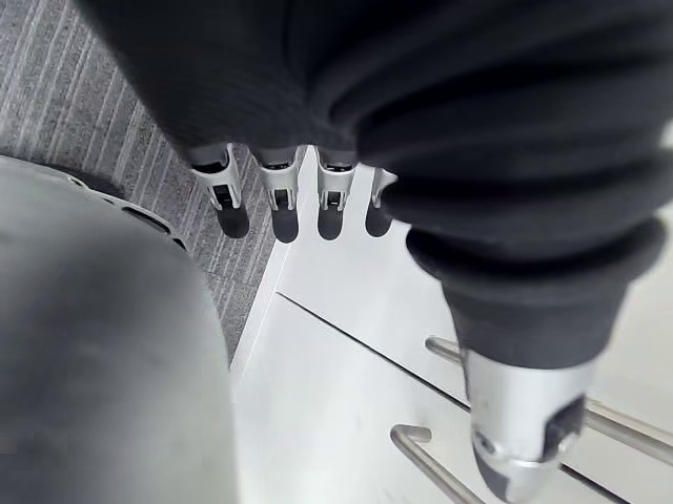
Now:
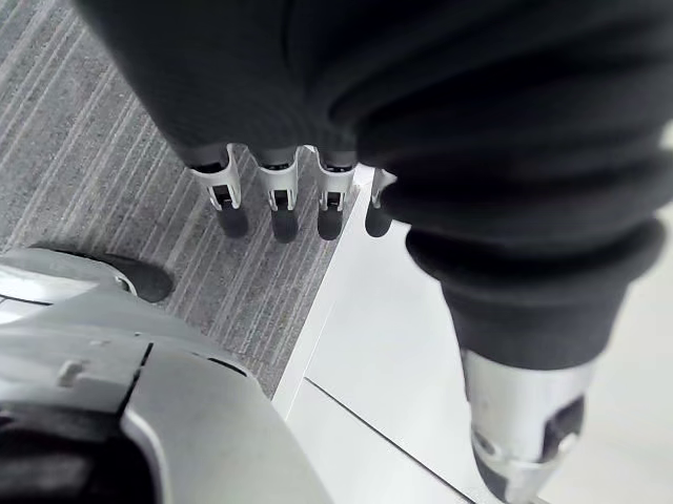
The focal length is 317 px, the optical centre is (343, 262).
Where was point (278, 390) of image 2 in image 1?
[253, 307]
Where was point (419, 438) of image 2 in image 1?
[366, 325]
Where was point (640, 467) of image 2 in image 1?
hidden
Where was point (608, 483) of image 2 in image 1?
hidden
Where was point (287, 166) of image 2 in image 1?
on the gripper
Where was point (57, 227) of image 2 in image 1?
out of view
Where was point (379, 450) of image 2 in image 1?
[333, 343]
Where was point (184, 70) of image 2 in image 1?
on the gripper
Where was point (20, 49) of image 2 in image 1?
out of view
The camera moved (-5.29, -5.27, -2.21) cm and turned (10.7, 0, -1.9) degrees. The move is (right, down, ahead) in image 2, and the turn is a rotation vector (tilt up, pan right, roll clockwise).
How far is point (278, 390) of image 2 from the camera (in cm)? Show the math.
Same point in image 1: (253, 307)
Lens distortion: small
Corrected for the turn = (253, 307) rotated by (-10.7, 0, 1.9) degrees = (246, 367)
Disparity in x = 246 - 278 = -32 px
Pixels from centre = 246 - 343 = -97 px
Depth = (focal length * move right - pixels from centre * move ahead) / disparity = (317 * (-5.29) - (-97) * (-2.21)) / (-32) = (-1676.93 - 214.37) / (-32) = -1891.3 / (-32) = 59.1 cm
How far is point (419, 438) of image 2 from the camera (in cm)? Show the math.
Same point in image 1: (366, 325)
Lens distortion: small
Corrected for the turn = (366, 325) rotated by (-10.7, 0, 1.9) degrees = (364, 390)
Disparity in x = 364 - 419 = -55 px
Pixels from centre = 364 - 343 = 21 px
Depth = (focal length * move right - pixels from centre * move ahead) / disparity = (317 * (-5.29) - 21 * (-2.21)) / (-55) = (-1676.93 - (-46.41)) / (-55) = -1630.52 / (-55) = 29.6 cm
